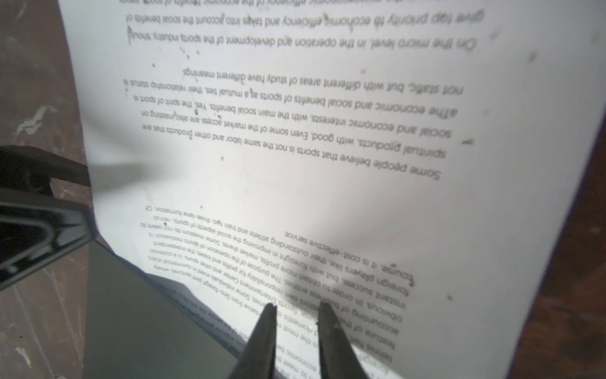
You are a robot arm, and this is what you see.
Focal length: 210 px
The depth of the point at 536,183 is 0.061 m.
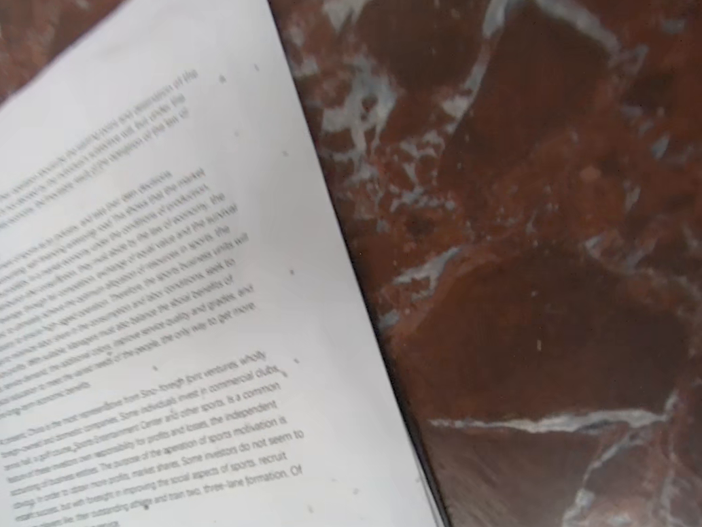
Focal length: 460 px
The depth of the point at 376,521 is 0.149 m.
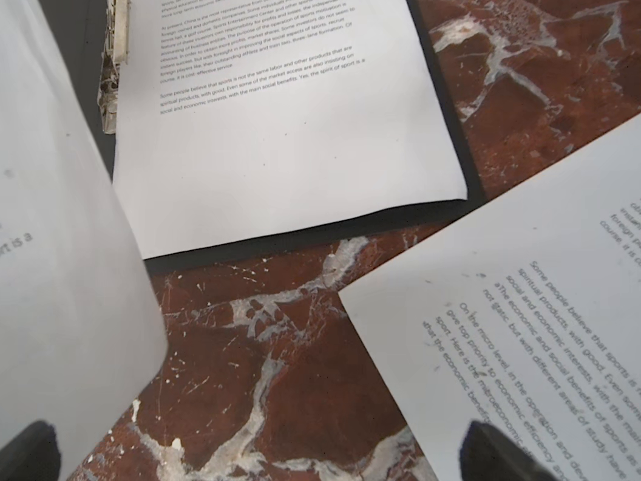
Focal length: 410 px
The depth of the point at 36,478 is 0.080 m.
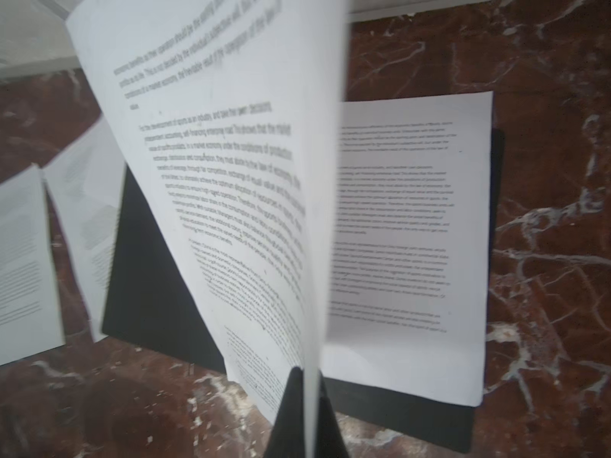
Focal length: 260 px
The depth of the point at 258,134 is 0.090 m.
